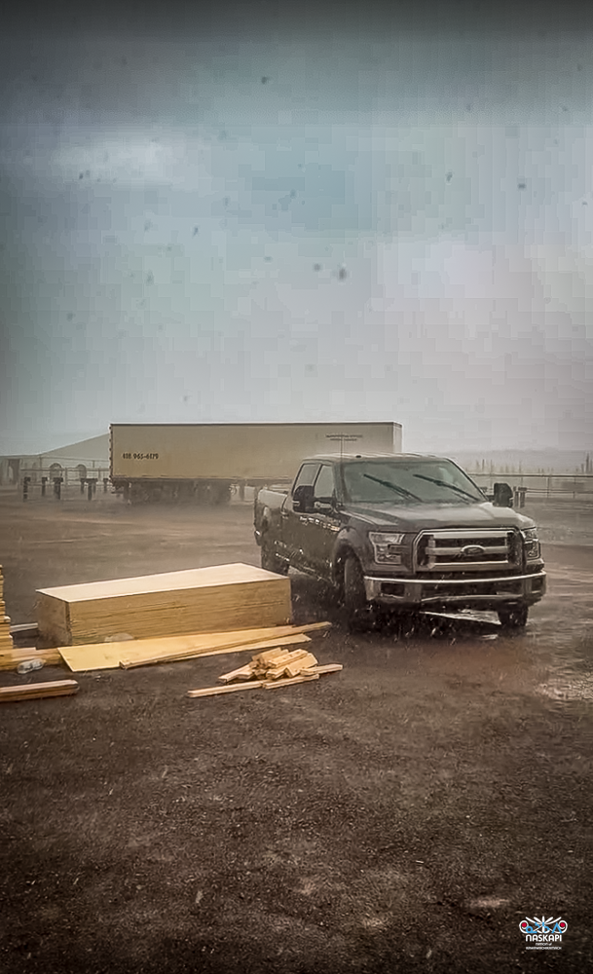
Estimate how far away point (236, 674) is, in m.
6.324
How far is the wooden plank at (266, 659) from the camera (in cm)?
658.2
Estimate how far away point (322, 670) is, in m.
6.535
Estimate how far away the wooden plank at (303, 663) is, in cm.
650.0
